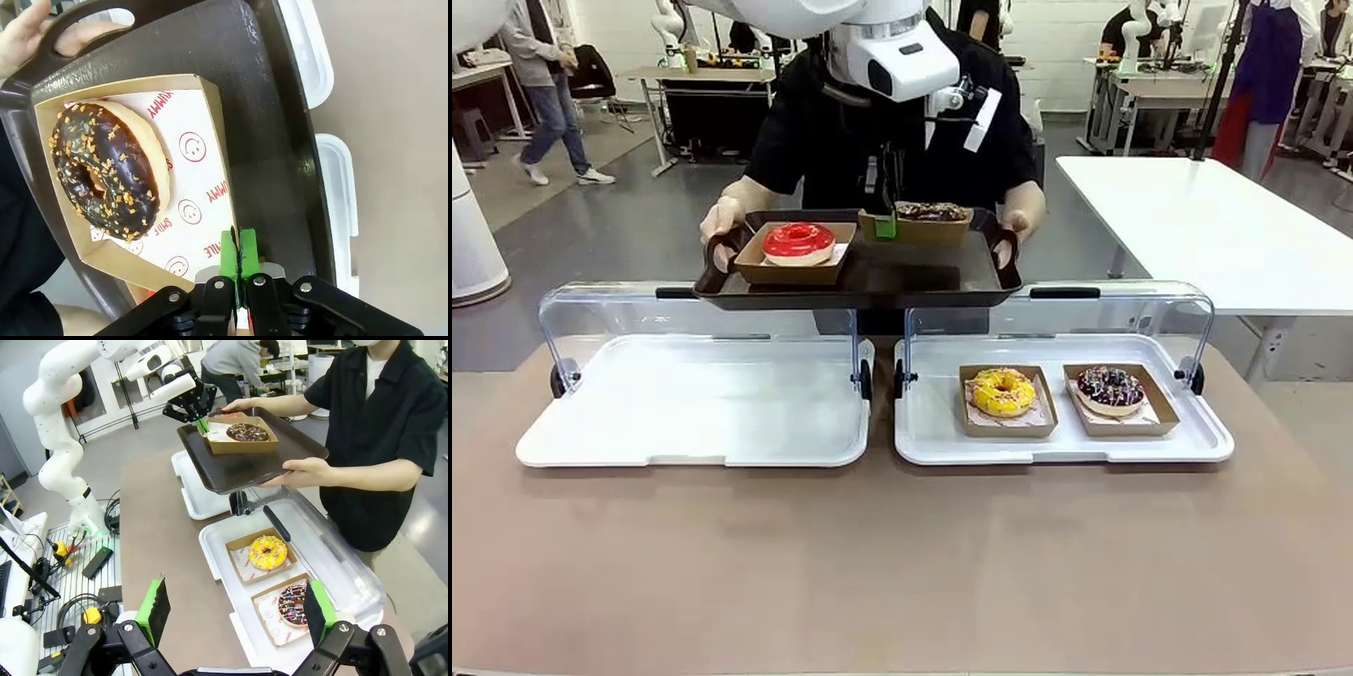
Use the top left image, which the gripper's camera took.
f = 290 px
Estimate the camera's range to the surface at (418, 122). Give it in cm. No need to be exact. 37
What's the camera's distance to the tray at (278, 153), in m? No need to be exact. 0.19
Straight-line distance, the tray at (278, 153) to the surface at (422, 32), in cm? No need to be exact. 34
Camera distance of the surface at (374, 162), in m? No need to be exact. 0.41
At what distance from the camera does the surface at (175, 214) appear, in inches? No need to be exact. 7
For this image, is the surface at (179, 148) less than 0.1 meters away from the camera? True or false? false
